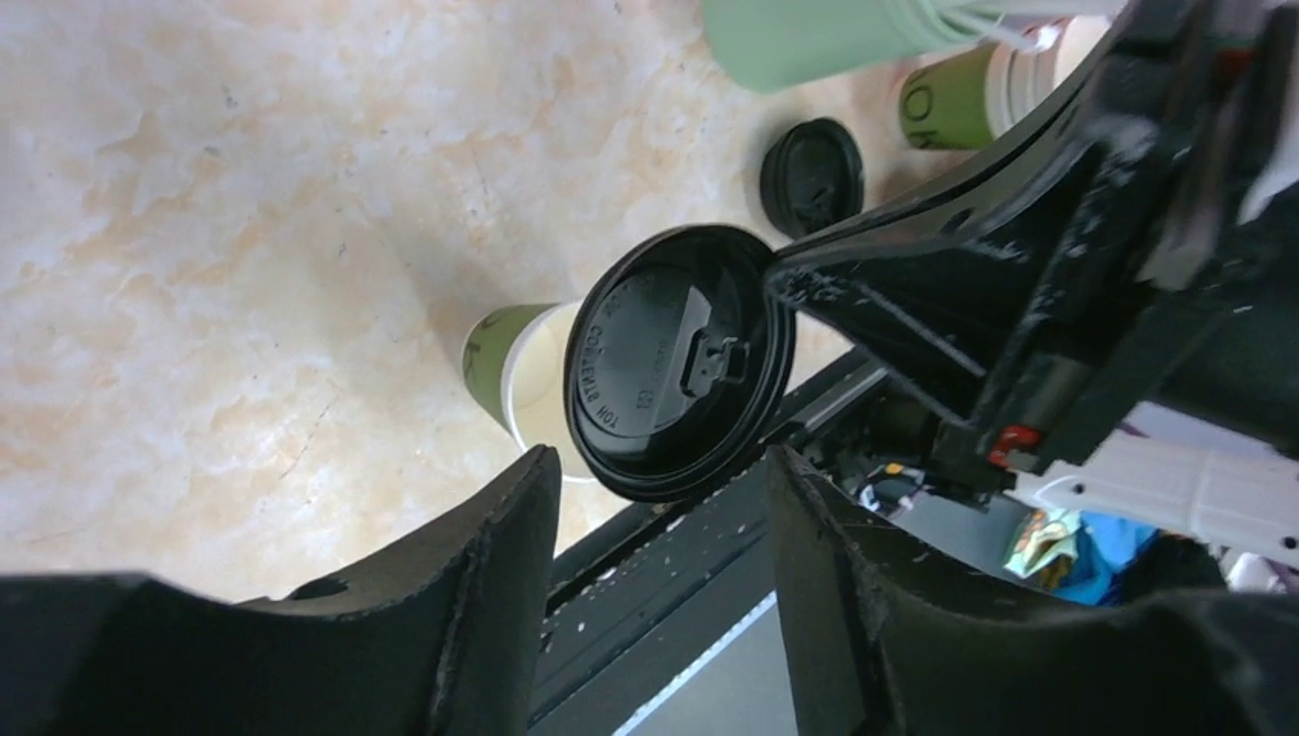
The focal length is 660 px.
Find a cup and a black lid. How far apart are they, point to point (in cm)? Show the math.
Cup: pixel (512, 361), depth ≈ 29.5 cm
Black lid: pixel (679, 361), depth ≈ 22.1 cm
Offset across the image ≈ 7.2 cm
Depth offset = 29.5 − 22.1 = 7.4 cm
Straight-line distance = √(offset across the image² + depth offset²) = √(7.2² + 7.4²) = 10.3 cm
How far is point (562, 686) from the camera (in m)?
0.457
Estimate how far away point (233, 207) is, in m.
0.312
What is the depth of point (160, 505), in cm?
31.3
